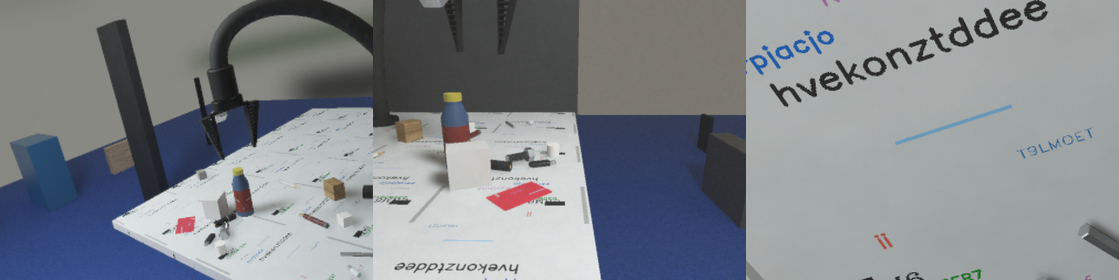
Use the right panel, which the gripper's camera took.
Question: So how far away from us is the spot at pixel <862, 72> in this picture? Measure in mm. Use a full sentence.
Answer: The distance between the lens and the spot at pixel <862, 72> is 351mm.

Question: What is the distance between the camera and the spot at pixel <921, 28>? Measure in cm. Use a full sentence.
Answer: From the viewpoint of this photo, the spot at pixel <921, 28> is 33.6cm away.

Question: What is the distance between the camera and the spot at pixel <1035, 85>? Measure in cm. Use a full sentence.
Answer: In camera coordinates, the spot at pixel <1035, 85> has a depth of 35.6cm.

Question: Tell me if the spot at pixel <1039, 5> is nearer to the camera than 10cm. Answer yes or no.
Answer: No.

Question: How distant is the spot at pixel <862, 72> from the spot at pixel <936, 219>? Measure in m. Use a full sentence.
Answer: The spot at pixel <936, 219> and the spot at pixel <862, 72> are 0.099m apart.

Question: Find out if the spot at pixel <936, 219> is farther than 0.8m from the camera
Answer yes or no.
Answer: No.

